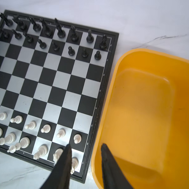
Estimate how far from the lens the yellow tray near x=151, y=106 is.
25.3 centimeters
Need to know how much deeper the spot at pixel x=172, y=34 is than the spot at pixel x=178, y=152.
6.7 centimeters
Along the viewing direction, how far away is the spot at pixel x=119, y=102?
25.3 centimeters
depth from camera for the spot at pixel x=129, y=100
25.4 centimeters
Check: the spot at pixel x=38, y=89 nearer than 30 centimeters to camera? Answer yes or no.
yes
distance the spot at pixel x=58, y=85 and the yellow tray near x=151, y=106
21.6 centimeters
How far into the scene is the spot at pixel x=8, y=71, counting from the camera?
24.1 centimeters
